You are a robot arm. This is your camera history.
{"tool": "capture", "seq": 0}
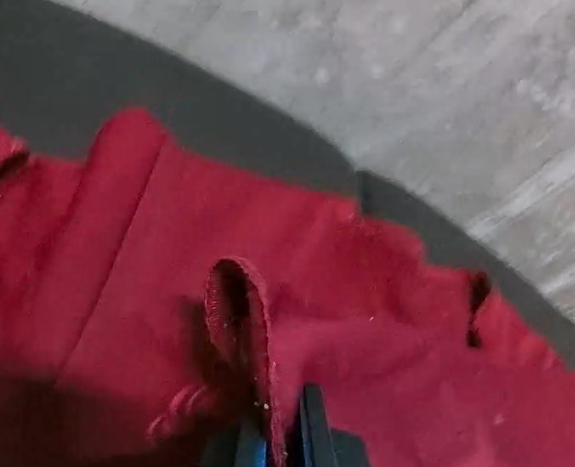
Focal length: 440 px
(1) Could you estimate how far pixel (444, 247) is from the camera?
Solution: 353 millimeters
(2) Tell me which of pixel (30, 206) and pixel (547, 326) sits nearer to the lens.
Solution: Pixel (30, 206)
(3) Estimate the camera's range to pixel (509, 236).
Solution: 451 millimeters
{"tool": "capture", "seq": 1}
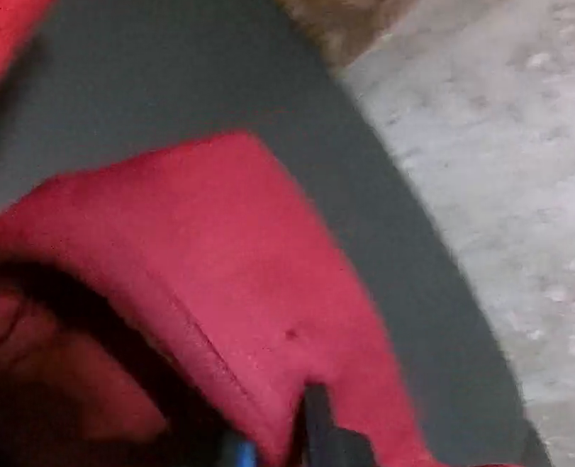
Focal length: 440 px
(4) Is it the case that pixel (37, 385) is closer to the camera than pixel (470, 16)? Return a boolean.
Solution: True
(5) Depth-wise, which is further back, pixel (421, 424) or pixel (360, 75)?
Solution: Pixel (360, 75)
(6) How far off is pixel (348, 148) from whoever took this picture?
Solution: 288 millimeters
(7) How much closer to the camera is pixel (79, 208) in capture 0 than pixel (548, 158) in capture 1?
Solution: 150 millimeters
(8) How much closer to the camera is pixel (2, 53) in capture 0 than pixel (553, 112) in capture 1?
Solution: 98 millimeters
